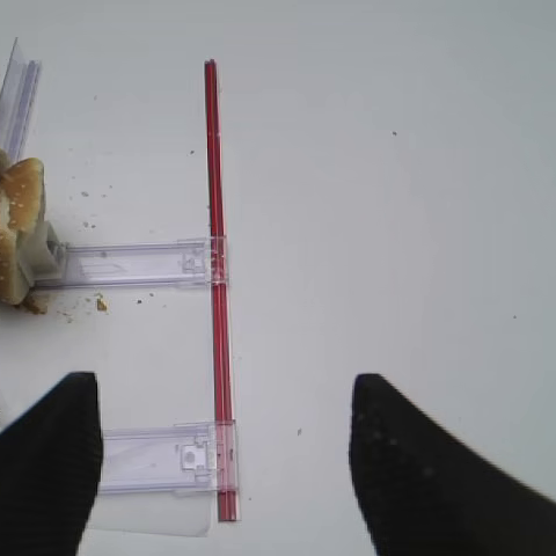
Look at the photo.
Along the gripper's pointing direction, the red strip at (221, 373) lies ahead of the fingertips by 0.205 m.
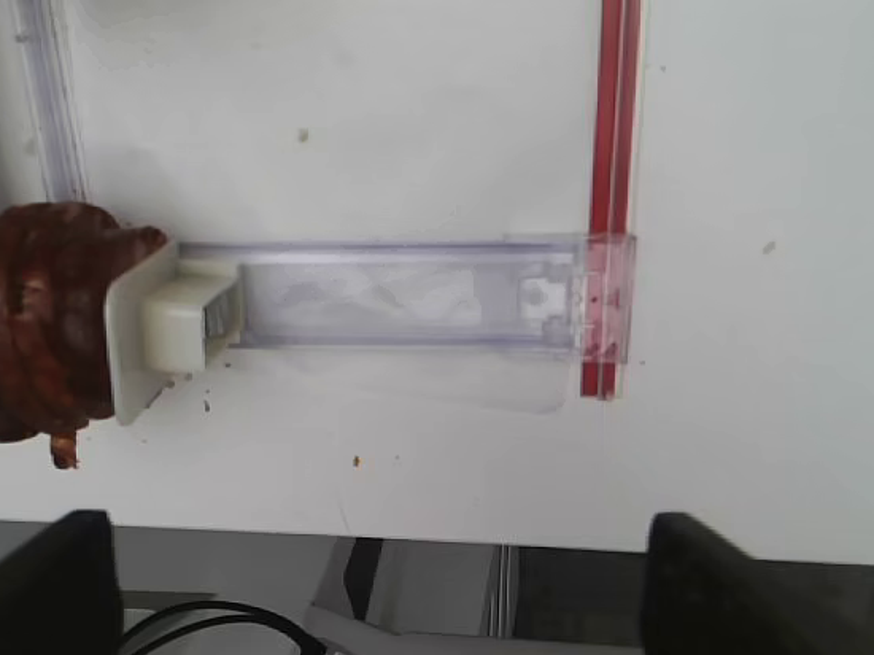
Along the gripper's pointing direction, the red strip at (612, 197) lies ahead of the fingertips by 0.123 m.
